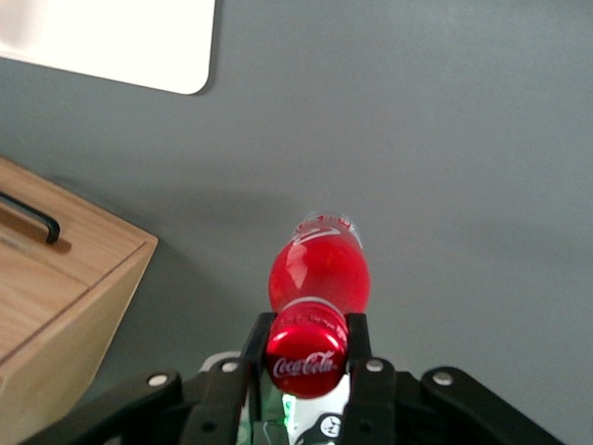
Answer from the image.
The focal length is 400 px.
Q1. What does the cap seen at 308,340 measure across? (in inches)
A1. 1.0

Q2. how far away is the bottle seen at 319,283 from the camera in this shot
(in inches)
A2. 6.5

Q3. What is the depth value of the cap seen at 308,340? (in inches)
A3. 4.9

